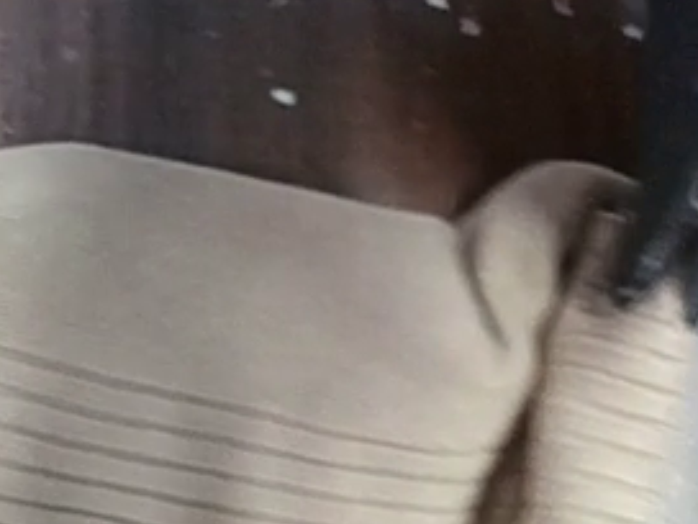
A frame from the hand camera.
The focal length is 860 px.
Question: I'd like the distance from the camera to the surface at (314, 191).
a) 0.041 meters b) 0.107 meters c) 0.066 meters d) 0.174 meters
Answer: d

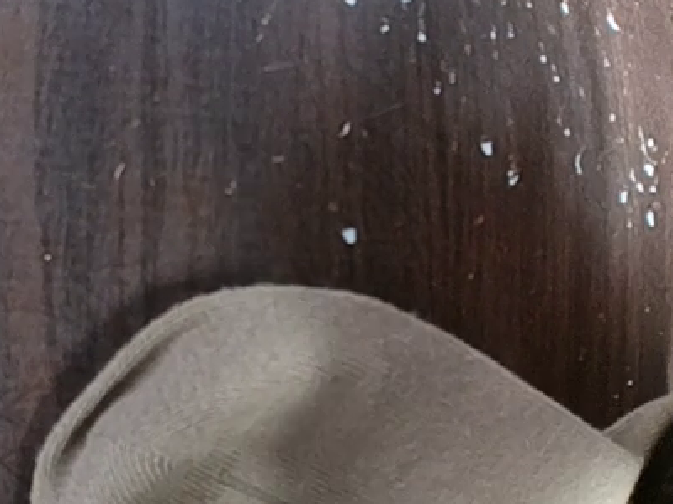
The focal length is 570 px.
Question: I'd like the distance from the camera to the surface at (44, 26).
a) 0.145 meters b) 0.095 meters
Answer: b

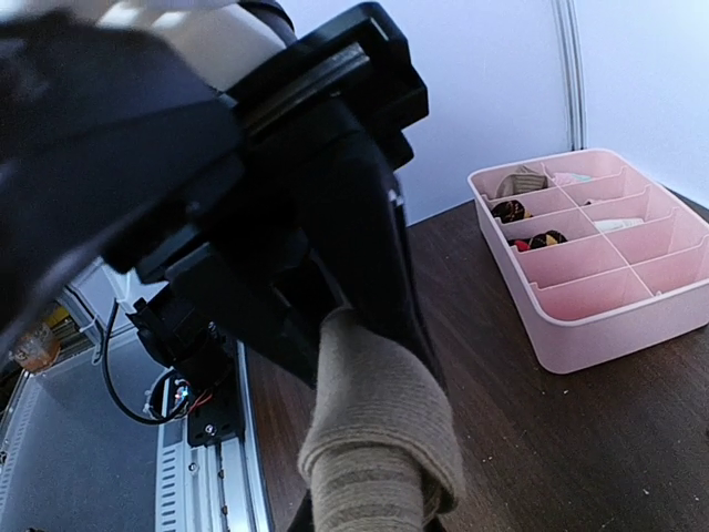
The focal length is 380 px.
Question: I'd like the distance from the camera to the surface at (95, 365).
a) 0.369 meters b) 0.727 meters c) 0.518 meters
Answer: c

